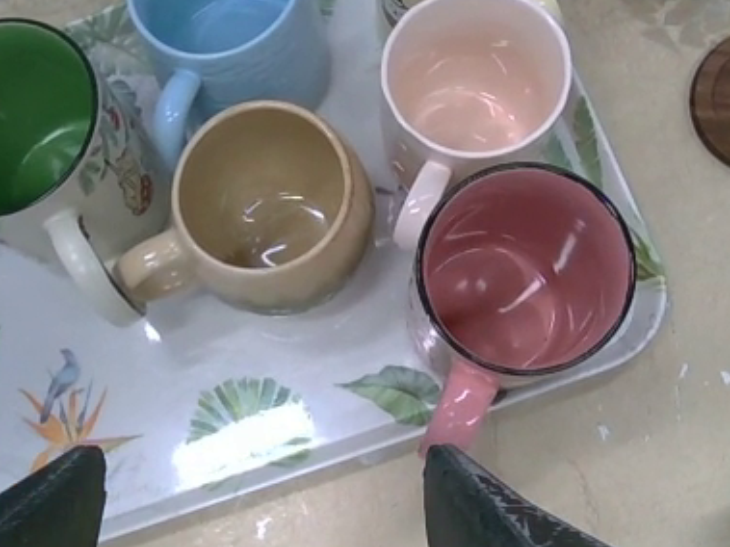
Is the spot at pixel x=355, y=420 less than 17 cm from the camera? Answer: No.
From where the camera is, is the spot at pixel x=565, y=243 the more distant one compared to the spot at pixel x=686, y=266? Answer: No.
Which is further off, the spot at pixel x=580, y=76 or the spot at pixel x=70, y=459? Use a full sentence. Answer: Of the spot at pixel x=580, y=76 and the spot at pixel x=70, y=459, the camera is farther from the spot at pixel x=580, y=76.
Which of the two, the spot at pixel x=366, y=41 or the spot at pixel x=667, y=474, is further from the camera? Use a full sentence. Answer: Between the spot at pixel x=366, y=41 and the spot at pixel x=667, y=474, the one lying at greater depth is the spot at pixel x=366, y=41.
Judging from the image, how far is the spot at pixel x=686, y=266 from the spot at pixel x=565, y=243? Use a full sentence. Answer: The spot at pixel x=565, y=243 lies at a distance from the spot at pixel x=686, y=266 of about 10.7 cm.
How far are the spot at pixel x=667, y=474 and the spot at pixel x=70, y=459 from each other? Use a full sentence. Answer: A straight line from the spot at pixel x=667, y=474 to the spot at pixel x=70, y=459 would be 35.3 cm long.
